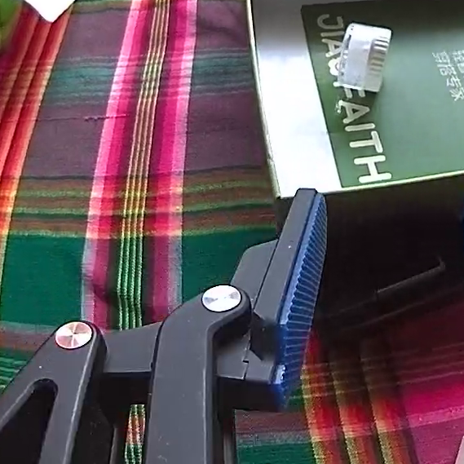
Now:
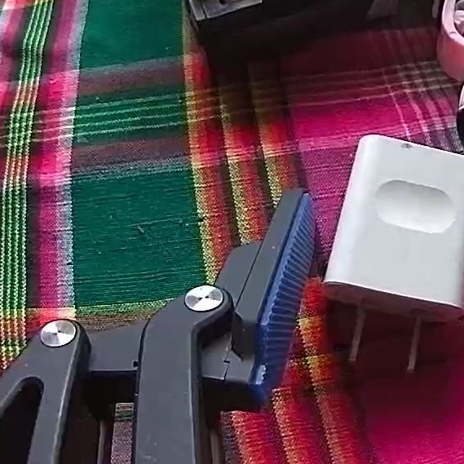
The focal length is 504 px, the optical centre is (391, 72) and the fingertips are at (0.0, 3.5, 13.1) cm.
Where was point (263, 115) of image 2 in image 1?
[375, 392]
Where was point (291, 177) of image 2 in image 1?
[403, 451]
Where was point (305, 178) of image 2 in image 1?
[415, 451]
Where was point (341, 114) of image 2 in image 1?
[447, 388]
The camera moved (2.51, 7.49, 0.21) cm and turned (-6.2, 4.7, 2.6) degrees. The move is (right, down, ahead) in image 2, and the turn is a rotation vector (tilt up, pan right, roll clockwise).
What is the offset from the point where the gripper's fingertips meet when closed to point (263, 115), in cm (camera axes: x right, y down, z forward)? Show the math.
Same point in image 1: (375, 392)
Lens distortion: too large to triangulate
Estimated depth ≈ 14.6 cm
Right of the camera = (x − centre x) × depth ÷ focal length = (263 − 391) × 14.6 ÷ 504 = -3.7 cm
Down from the camera = (y − centre y) × depth ÷ focal length = (115 − 72) × 14.6 ÷ 504 = 1.2 cm
Offset = (right, down, depth) − fingertips = (-3.7, 1.2, 14.6) − (0.0, 3.5, 13.1) = (-3.7, -2.3, 1.5) cm
Would closing now pinch that exact spot? no
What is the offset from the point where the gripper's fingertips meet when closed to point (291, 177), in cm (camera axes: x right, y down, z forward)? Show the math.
Same point in image 1: (403, 451)
Lens distortion: too large to triangulate
Estimated depth ≈ 13.5 cm
Right of the camera = (x − centre x) × depth ÷ focal length = (291 − 391) × 13.5 ÷ 504 = -2.7 cm
Down from the camera = (y − centre y) × depth ÷ focal length = (177 − 72) × 13.5 ÷ 504 = 2.8 cm
Offset = (right, down, depth) − fingertips = (-2.7, 2.8, 13.5) − (0.0, 3.5, 13.1) = (-2.7, -0.7, 0.4) cm
Would closing now pinch that exact spot? maybe
